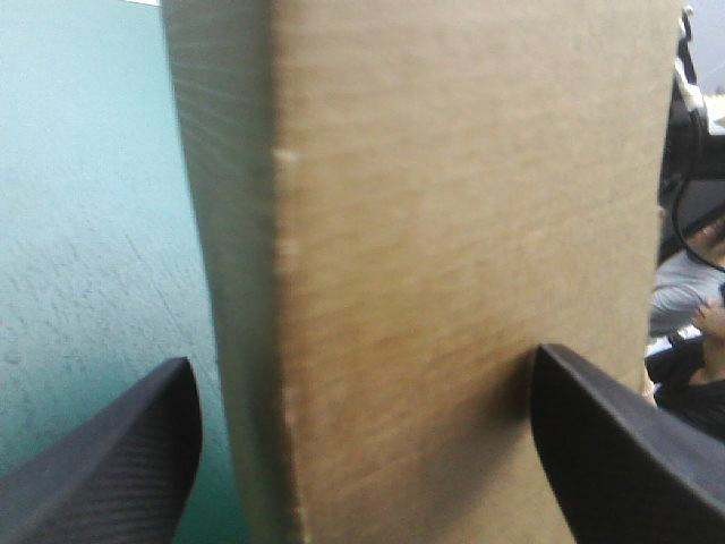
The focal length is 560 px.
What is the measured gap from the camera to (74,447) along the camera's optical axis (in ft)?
0.271

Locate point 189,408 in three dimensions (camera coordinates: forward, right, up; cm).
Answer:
(11.3, -3.4, -3.3)

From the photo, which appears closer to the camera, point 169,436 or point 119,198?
point 169,436

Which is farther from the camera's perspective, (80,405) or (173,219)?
(173,219)

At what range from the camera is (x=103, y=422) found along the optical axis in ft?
0.293

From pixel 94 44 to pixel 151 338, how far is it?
34.6cm

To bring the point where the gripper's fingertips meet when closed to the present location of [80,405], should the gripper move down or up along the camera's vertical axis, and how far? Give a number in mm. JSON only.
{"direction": "down", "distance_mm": 72}

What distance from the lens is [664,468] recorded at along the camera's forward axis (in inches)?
2.86

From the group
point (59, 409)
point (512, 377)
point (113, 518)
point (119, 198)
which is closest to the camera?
point (113, 518)

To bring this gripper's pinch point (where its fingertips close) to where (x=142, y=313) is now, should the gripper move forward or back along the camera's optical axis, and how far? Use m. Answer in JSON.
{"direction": "forward", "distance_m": 0.313}

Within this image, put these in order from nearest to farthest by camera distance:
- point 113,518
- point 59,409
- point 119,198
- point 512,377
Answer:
point 113,518
point 512,377
point 59,409
point 119,198

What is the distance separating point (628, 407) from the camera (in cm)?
8.9

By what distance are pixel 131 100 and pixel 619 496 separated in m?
0.590

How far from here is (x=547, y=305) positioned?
0.117 metres

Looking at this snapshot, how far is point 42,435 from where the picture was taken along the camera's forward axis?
0.338m

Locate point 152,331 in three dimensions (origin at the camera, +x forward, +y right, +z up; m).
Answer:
(0.429, -0.157, -0.067)

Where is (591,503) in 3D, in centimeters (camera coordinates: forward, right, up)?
(9.4, 3.9, -4.3)

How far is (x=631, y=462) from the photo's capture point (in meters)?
0.081

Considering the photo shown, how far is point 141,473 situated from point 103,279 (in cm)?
37.4

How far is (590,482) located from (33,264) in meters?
0.407

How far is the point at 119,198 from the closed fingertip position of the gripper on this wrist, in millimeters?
427

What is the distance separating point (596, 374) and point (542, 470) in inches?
1.81

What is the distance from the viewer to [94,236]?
1.468 ft

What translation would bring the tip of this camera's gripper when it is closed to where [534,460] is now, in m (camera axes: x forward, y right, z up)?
(0.009, 0.038, -0.018)

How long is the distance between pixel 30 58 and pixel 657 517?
1.955 feet

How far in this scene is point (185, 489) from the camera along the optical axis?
0.111 metres

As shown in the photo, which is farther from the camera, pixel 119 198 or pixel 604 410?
pixel 119 198
